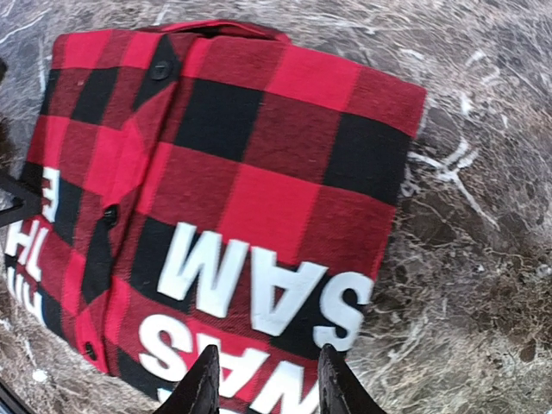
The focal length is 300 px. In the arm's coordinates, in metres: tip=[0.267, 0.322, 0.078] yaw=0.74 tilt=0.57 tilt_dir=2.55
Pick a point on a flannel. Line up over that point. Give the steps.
Flannel: pixel (216, 164)
Where the gripper would land: (281, 328)
Gap right in the image ≈ -0.032 m
Gap up in the image ≈ 0.078 m
Image right, in the arm's axes = (cos(yaw), sin(yaw)) = (cos(0.74), sin(0.74)) = (0.738, 0.674)
Image up, in the arm's axes = (-sin(yaw), cos(yaw)) = (-0.674, 0.738)
Move = gap right · image right + gap up · image up = -0.032 · (0.738, 0.674) + 0.078 · (-0.674, 0.738) = (-0.076, 0.036) m
New position = tip + move = (0.267, 0.322) + (-0.076, 0.036) = (0.191, 0.358) m
Length of the move = √((-0.076)² + 0.036²) = 0.084 m
Lined up already (within 0.02 m)? 0.084 ≥ 0.02, so no
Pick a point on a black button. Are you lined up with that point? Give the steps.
Black button: pixel (112, 211)
Where the gripper would land: (281, 328)
Gap right in the image ≈ -0.095 m
Gap up in the image ≈ 0.055 m
Image right, in the arm's axes = (cos(yaw), sin(yaw)) = (cos(0.74), sin(0.74)) = (0.738, 0.674)
Image up, in the arm's axes = (-sin(yaw), cos(yaw)) = (-0.674, 0.738)
Move = gap right · image right + gap up · image up = -0.095 · (0.738, 0.674) + 0.055 · (-0.674, 0.738) = (-0.107, -0.023) m
New position = tip + move = (0.267, 0.322) + (-0.107, -0.023) = (0.160, 0.299) m
Length of the move = √((-0.107)² + (-0.023)²) = 0.109 m
Lined up (within 0.02 m)? 0.109 ≥ 0.02, so no
